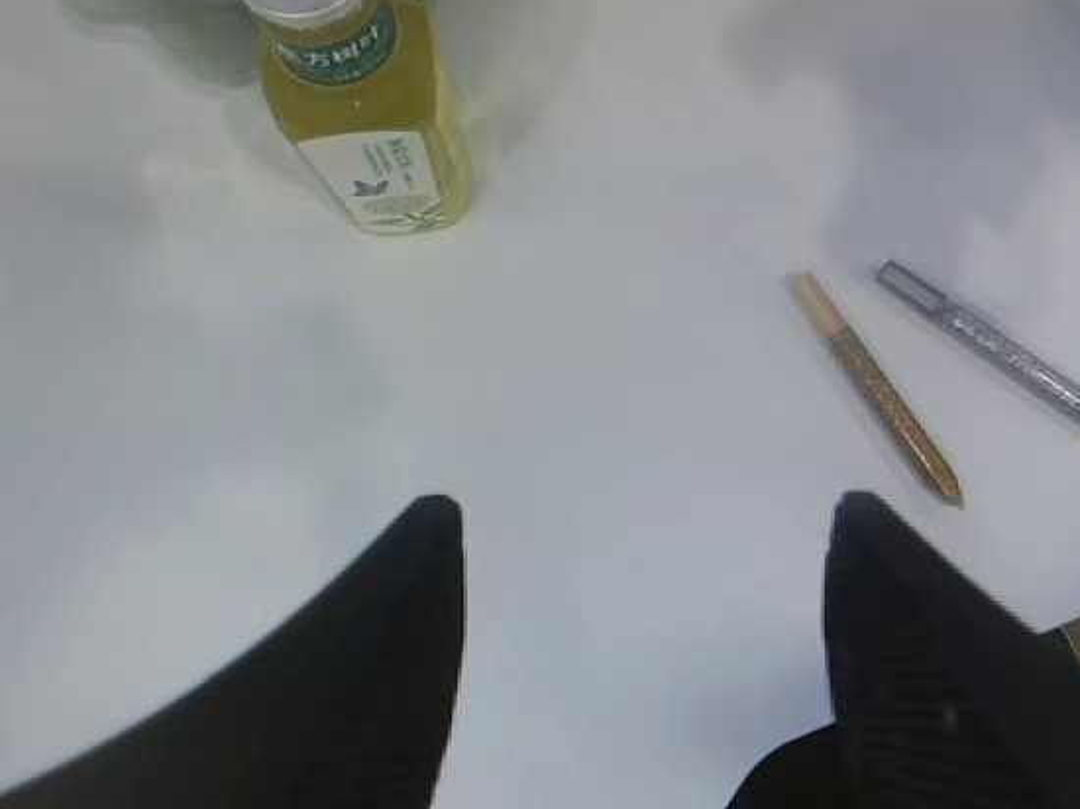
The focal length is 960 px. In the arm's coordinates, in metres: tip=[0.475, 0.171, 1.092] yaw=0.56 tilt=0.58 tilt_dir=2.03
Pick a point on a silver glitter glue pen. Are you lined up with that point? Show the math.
Silver glitter glue pen: pixel (1027, 368)
Where the gripper would land: (590, 523)
Offset right in the image ≈ 0.205 m
Offset up in the image ≈ 0.075 m
Image right, in the arm's axes = (cos(yaw), sin(yaw)) = (cos(0.56), sin(0.56)) = (0.847, 0.531)
Image up, in the arm's axes = (-sin(yaw), cos(yaw)) = (-0.531, 0.847)
Move = offset right * image right + offset up * image up = 0.205 * (0.847, 0.531) + 0.075 * (-0.531, 0.847) = (0.134, 0.172) m
New position = tip + move = (0.475, 0.171) + (0.134, 0.172) = (0.609, 0.343) m
Distance to move = sqrt(0.134^2 + 0.172^2) = 0.218 m
Lined up (within 0.02 m)? 0.218 >= 0.02, so no
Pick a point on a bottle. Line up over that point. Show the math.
Bottle: pixel (356, 87)
Where the gripper would land: (590, 523)
Offset right in the image ≈ -0.084 m
Offset up in the image ≈ 0.143 m
Image right, in the arm's axes = (cos(yaw), sin(yaw)) = (cos(0.56), sin(0.56)) = (0.847, 0.531)
Image up, in the arm's axes = (-sin(yaw), cos(yaw)) = (-0.531, 0.847)
Move = offset right * image right + offset up * image up = -0.084 * (0.847, 0.531) + 0.143 * (-0.531, 0.847) = (-0.147, 0.077) m
New position = tip + move = (0.475, 0.171) + (-0.147, 0.077) = (0.328, 0.248) m
Distance to move = sqrt((-0.147)^2 + 0.077^2) = 0.166 m
Lined up before moving (within 0.02 m)? 0.166 >= 0.02, so no
